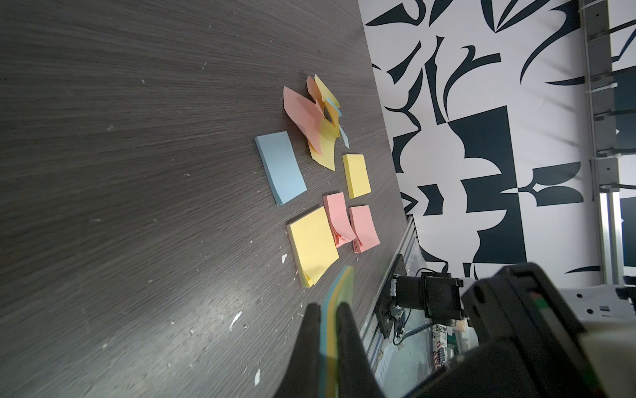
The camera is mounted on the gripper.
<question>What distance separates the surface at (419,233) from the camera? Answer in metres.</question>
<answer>0.78 metres</answer>
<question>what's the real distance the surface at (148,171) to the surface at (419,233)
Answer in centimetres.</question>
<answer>79 centimetres</answer>
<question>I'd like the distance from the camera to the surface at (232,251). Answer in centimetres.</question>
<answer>21 centimetres</answer>
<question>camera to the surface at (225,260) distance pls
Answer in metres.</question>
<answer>0.20 metres</answer>
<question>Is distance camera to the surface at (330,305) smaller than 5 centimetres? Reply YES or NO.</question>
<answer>NO</answer>
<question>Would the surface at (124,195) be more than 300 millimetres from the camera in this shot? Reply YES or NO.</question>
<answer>NO</answer>
